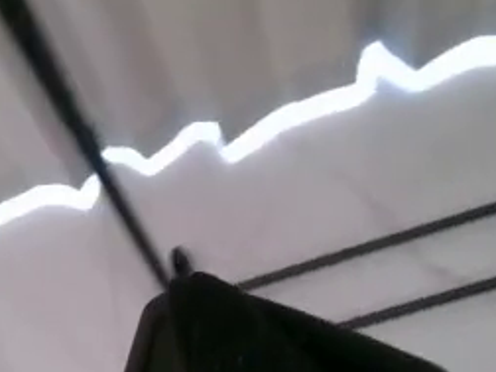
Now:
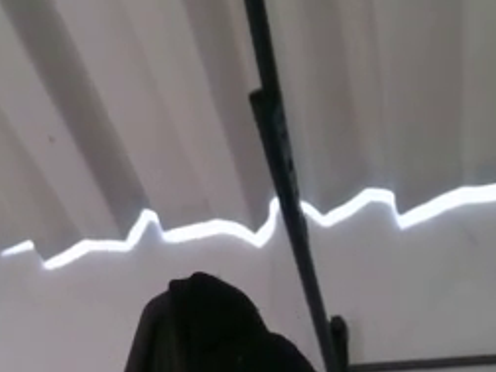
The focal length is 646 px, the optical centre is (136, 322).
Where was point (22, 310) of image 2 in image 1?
out of view
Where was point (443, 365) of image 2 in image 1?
[291, 278]
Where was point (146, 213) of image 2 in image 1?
out of view
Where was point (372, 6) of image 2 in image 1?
out of view
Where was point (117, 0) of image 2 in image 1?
out of view
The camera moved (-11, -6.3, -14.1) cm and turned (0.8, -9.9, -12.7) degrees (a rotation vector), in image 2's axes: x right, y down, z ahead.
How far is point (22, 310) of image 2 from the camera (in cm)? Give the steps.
Same point in image 1: out of view, so can't triangulate
Depth by eye ≈ 169.0 cm
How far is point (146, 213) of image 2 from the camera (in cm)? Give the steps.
Same point in image 1: out of view, so can't triangulate
Depth by eye ≈ 174.4 cm
